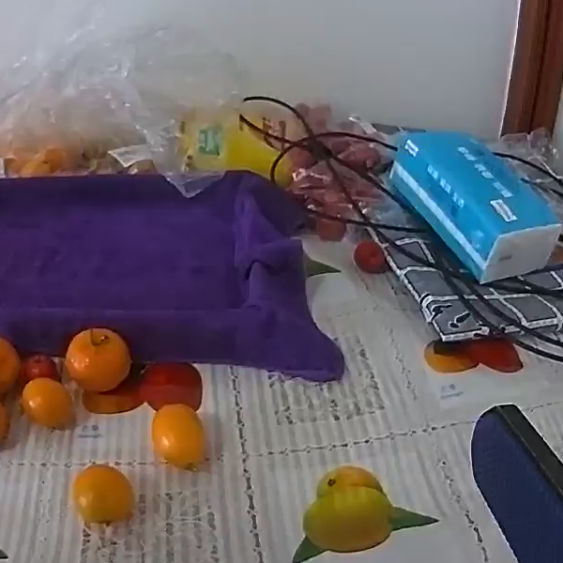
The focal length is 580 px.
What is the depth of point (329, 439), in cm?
34.9
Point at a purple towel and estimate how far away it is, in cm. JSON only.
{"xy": [30, 261], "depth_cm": 49.7}
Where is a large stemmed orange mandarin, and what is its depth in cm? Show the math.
Position in the image: (98, 358)
Opposite edges: (83, 331), (112, 388)
Size in pixels = √((112 - 83)² + (388 - 331)²) = 64 px
Physical size ≈ 4.2 cm
Depth = focal length · physical size / size in pixels = 580 · 4.2 / 64 = 38.1 cm
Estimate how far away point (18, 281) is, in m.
0.475
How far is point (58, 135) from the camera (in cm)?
56.7
